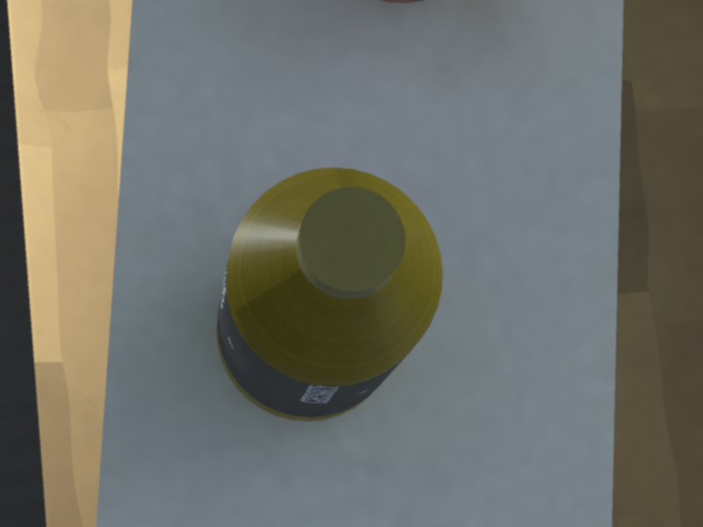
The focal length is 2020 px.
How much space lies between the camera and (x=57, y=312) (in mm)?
1411

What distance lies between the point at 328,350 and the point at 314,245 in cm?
4.9

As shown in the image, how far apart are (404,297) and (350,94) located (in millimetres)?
176

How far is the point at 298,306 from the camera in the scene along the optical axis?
593 mm

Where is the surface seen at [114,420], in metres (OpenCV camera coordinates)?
(-0.085, 0.057, 0.728)

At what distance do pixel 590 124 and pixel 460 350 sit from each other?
101 mm

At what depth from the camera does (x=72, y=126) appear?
143.6 cm

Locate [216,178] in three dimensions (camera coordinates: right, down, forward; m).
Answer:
(-0.050, -0.031, 0.748)

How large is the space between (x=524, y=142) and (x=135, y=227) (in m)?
0.149

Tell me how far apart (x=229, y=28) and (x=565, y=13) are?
128 mm

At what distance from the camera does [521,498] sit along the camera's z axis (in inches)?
29.02

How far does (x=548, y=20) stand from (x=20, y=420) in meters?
1.418

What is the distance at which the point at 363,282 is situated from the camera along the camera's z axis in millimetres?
565

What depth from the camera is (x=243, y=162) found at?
2.460 ft

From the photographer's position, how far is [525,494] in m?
0.738

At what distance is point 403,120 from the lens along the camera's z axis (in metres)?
0.758

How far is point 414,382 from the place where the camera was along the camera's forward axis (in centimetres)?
74.1

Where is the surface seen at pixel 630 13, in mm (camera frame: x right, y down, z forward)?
(206, -184, 1490)
